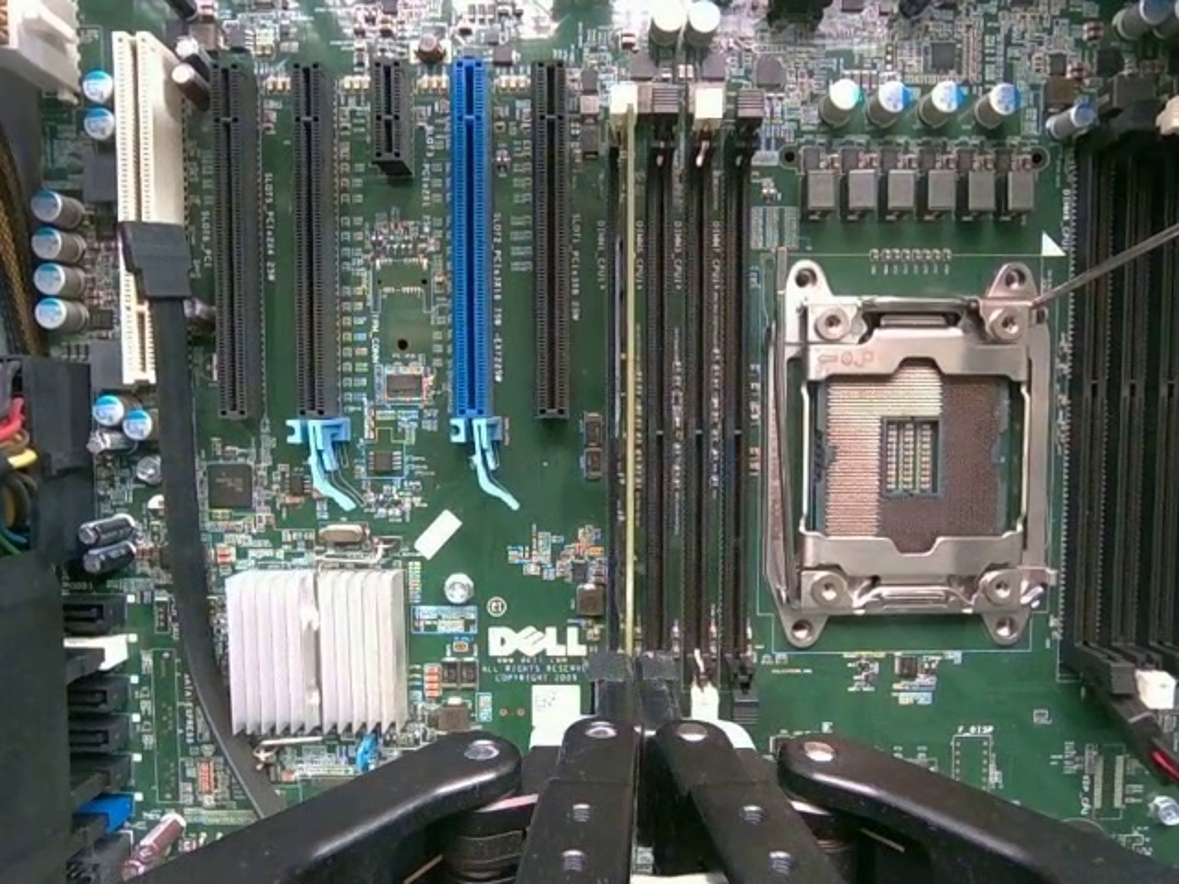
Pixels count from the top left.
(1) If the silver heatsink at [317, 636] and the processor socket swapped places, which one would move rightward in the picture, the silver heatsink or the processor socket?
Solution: the silver heatsink
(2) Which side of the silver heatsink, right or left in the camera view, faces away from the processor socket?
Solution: left
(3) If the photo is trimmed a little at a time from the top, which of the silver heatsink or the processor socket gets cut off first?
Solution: the processor socket
